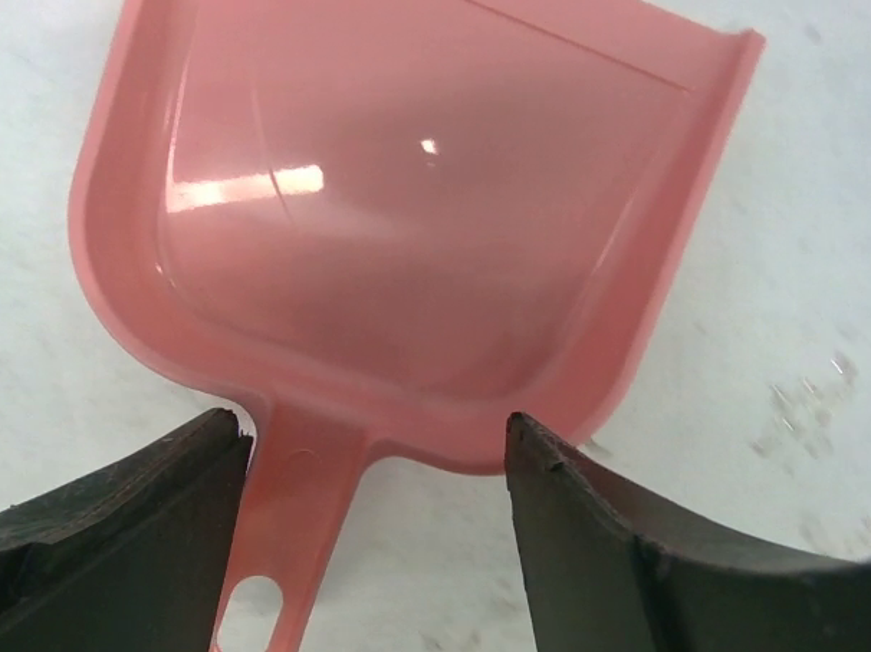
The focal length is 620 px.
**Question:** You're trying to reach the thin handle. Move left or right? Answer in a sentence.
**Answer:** Relative to the gripper, the thin handle is on the left.

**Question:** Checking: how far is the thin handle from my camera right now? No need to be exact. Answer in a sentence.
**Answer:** From the viewpoint of this photo, the thin handle is 16 centimetres away.

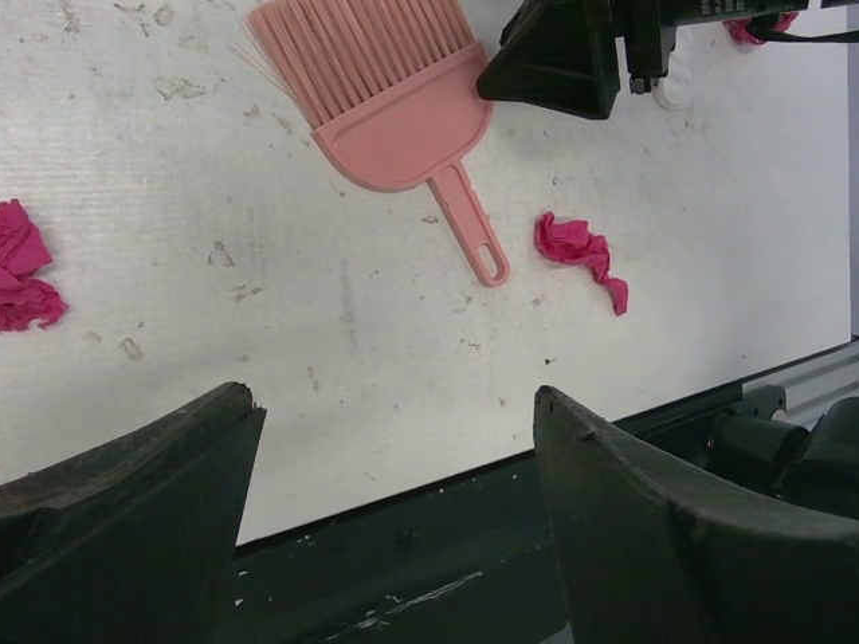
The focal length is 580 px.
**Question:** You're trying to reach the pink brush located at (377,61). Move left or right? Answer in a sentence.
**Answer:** Relative to the gripper, the pink brush is on the left.

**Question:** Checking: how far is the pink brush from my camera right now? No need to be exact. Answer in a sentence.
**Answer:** From the viewpoint of this photo, the pink brush is 32 centimetres away.

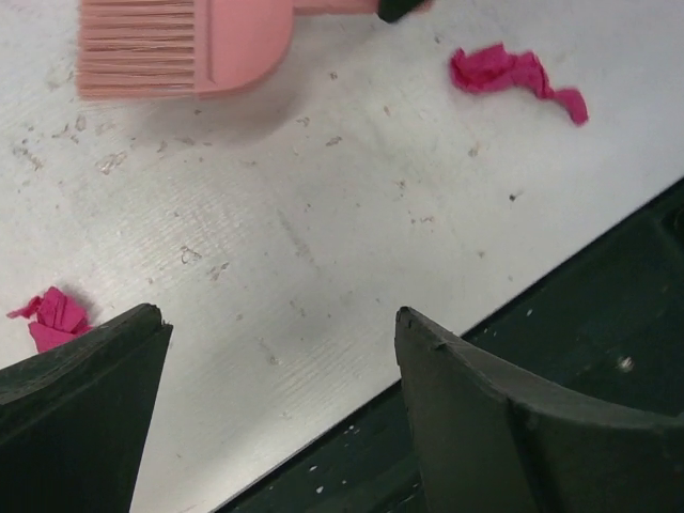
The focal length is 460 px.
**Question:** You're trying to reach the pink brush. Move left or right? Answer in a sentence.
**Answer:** Relative to the gripper, the pink brush is on the left.

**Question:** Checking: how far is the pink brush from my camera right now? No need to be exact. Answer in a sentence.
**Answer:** From the viewpoint of this photo, the pink brush is 24 centimetres away.

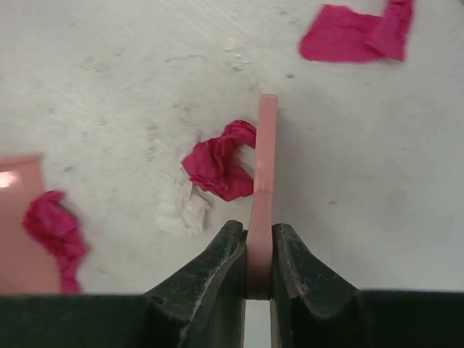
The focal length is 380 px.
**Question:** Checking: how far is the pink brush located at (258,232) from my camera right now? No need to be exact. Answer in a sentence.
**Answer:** From the viewpoint of this photo, the pink brush located at (258,232) is 12 centimetres away.

